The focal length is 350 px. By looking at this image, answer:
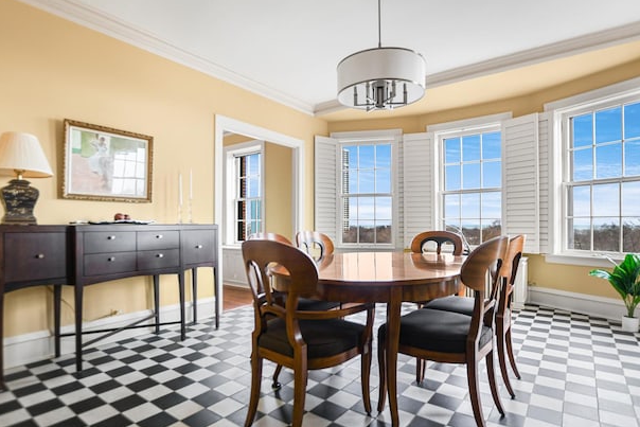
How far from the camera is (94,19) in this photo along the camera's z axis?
120 inches

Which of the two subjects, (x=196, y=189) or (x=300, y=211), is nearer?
(x=196, y=189)

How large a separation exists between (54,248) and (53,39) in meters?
1.71

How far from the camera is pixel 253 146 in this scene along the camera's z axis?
634cm

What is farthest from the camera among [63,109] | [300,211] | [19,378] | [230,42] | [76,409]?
[300,211]

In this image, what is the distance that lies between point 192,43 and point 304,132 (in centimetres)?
215

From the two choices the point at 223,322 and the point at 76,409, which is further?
the point at 223,322

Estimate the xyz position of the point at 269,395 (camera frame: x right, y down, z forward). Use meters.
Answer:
(-0.31, 1.12, 2.18)

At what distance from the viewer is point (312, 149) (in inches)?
219

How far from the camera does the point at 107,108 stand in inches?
124

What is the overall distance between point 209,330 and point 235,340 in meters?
0.45

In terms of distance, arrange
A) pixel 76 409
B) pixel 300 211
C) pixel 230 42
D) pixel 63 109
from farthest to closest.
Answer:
pixel 300 211
pixel 230 42
pixel 63 109
pixel 76 409

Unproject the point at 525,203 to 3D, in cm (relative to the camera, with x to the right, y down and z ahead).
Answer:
(261, -12, 452)

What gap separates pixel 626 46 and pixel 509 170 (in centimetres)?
172

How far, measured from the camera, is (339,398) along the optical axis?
2.14m

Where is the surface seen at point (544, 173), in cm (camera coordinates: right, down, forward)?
(278, -50, 441)

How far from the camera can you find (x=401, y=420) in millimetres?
1904

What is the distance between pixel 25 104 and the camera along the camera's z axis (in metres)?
2.70

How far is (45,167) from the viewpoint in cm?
248

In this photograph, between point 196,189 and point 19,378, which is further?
point 196,189

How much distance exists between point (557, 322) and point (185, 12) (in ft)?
15.4

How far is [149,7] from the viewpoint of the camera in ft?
9.81

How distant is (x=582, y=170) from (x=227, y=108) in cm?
426
